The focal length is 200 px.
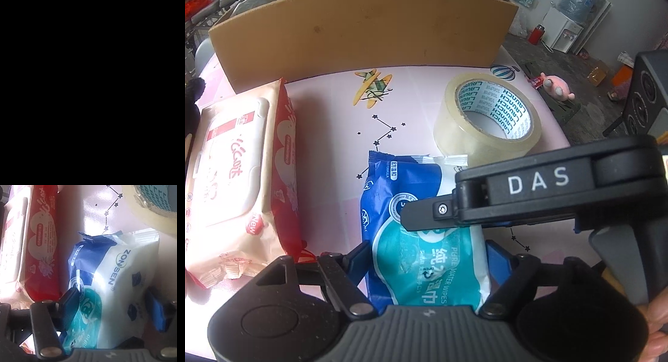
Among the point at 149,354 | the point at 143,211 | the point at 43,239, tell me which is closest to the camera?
the point at 149,354

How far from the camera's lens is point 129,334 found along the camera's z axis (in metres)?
0.124

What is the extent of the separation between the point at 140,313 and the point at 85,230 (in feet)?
0.447

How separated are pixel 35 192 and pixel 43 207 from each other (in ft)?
0.083

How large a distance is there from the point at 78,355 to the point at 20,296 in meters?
0.207

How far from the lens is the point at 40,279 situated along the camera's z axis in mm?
242

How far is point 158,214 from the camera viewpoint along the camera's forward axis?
0.104m

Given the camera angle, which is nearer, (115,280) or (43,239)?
(115,280)

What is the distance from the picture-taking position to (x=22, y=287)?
23.4cm

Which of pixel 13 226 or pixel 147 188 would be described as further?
pixel 13 226

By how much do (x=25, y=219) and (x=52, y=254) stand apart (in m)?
0.057

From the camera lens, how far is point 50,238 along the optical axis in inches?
9.99

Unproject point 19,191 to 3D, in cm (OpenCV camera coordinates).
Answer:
(-10.9, -12.1, 28.2)

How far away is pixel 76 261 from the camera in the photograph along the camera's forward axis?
0.488 ft

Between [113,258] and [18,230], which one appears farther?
[18,230]

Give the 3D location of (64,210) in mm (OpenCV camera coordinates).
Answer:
(-35, -87, 274)

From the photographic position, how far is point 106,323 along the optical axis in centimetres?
11.8

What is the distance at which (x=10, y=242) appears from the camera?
26.9cm

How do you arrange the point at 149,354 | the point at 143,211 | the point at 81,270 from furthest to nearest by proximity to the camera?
1. the point at 81,270
2. the point at 143,211
3. the point at 149,354

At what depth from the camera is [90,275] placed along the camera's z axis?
134mm

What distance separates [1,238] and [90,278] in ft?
0.803

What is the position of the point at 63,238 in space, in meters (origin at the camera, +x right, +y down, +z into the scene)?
(-0.033, -0.046, 0.267)

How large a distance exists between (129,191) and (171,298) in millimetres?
89
